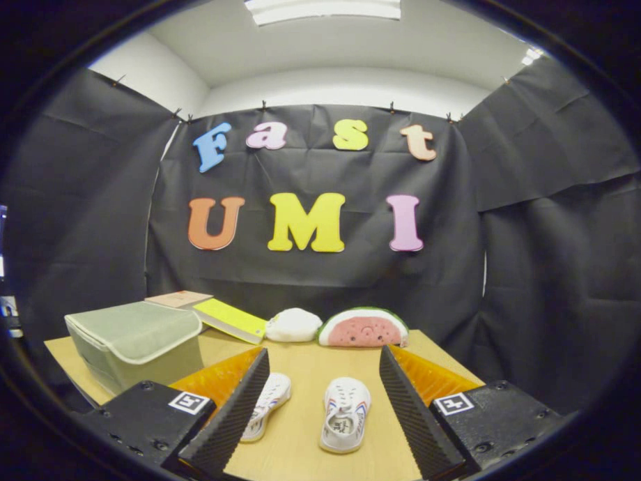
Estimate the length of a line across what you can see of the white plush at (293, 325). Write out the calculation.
Actual span ≈ 18.0 cm
Endpoints: (265, 325), (322, 325)
Span in pixels = 322 − 265 = 57 px
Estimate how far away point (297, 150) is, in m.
1.005
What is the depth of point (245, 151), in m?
1.026
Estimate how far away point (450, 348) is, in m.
0.945
